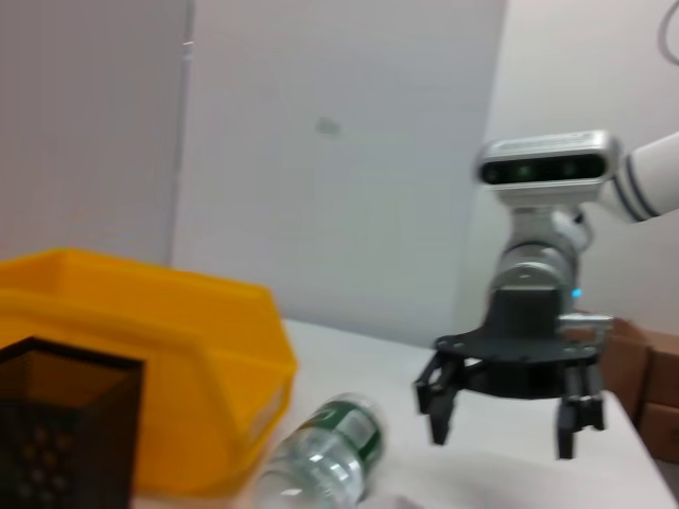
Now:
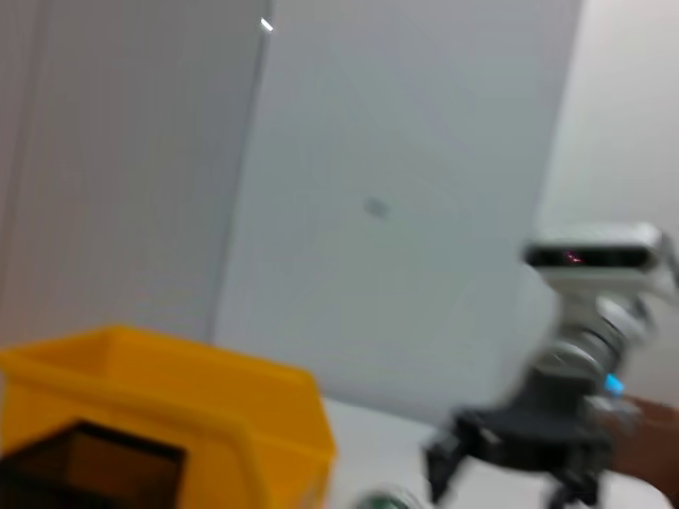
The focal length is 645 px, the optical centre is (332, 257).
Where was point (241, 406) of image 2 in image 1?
[201, 324]
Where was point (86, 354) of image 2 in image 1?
[38, 277]
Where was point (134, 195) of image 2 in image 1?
[78, 114]
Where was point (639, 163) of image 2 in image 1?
[595, 82]
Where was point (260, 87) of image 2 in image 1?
out of view
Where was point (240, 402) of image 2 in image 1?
[199, 320]
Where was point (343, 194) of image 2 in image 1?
[298, 112]
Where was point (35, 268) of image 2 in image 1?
out of view
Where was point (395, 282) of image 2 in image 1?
[353, 202]
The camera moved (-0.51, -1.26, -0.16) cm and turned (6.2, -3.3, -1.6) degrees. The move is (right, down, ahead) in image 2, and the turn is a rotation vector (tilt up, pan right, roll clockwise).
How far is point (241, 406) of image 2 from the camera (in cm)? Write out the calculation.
Match in image 1: (201, 324)
Lens distortion: small
Corrected for the turn = (201, 324) rotated by (-6.2, 3.3, 1.6) degrees = (235, 391)
Parallax in y = 391 − 406 = -15 px
Pixels from centre = 391 − 257 = 134 px
Depth = (focal length × move down − pixels from centre × move ahead) ÷ parallax = (645 × (-1.26) − 134 × (-0.16)) ÷ (-15) = (-812.7 − (-21.44)) ÷ (-15) = -791.26 ÷ (-15) = 52.8 cm
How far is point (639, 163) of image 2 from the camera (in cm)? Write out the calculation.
Match in image 1: (595, 82)
Lens distortion: small
Corrected for the turn = (595, 82) rotated by (-6.2, 3.3, 1.6) degrees = (637, 159)
Parallax in y = 159 − 163 = -4 px, too small to triangulate
Depth ≈ 227.4 cm
